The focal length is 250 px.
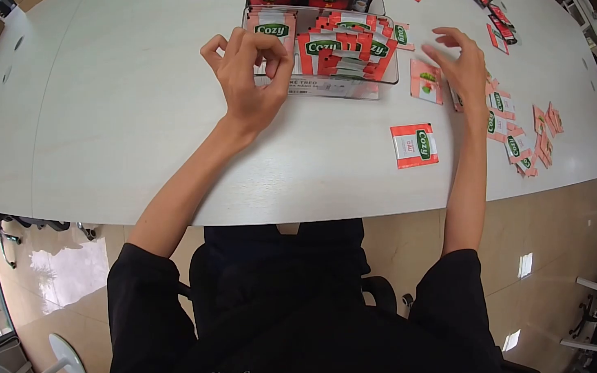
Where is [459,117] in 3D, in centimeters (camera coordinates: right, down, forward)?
(28.1, -11.9, 36.3)

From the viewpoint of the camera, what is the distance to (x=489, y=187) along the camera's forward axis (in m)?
0.381

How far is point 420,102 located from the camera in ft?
1.185

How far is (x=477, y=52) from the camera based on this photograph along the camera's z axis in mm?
268

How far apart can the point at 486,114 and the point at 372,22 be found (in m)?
0.221

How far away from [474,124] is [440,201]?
135mm

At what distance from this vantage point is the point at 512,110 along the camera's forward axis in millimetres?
367

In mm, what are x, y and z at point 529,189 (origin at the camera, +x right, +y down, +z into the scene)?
(502, 14, 375)

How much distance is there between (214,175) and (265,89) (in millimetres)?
124

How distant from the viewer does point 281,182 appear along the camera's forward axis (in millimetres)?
340

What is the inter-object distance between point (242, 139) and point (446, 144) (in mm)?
319

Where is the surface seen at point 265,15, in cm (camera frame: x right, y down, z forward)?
(-4.9, -22.5, 27.5)

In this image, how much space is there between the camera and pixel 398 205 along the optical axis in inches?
13.80

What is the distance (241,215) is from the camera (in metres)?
0.337

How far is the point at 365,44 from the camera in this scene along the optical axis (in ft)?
0.922

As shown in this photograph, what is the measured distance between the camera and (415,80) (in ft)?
1.174
